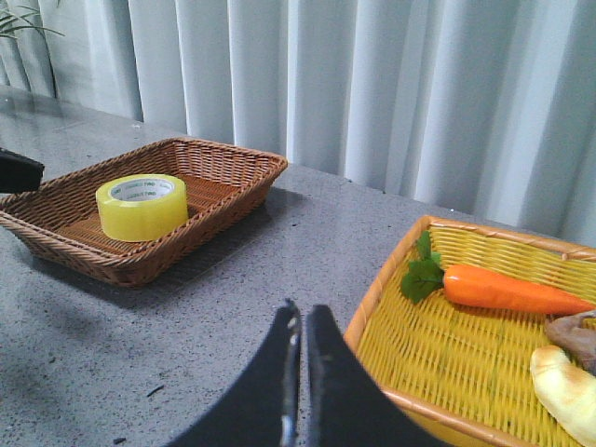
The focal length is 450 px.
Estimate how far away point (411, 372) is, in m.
0.392
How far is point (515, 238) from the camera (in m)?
0.503
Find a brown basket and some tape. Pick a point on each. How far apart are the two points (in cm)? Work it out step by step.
Brown basket: at (228, 199), depth ~ 56.7 cm
Tape: at (142, 206), depth ~ 54.9 cm
Offset in the image plane ~ 10.0 cm
Depth offset = 56.7 - 54.9 = 1.8 cm
Distance = sqrt(offset in the image plane**2 + depth offset**2) = sqrt(10.0**2 + 1.8**2) = 10.2 cm
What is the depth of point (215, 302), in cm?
48.9
